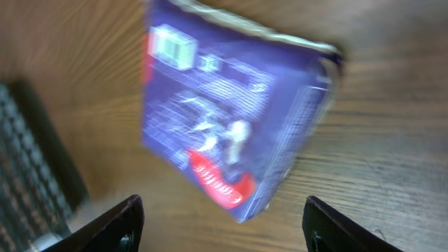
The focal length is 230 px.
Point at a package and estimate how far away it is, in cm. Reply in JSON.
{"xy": [240, 80], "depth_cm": 12.3}
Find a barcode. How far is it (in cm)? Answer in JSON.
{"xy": [175, 48], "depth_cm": 14.2}
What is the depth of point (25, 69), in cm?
48.4
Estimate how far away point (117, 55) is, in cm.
27.4
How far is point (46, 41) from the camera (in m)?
0.377
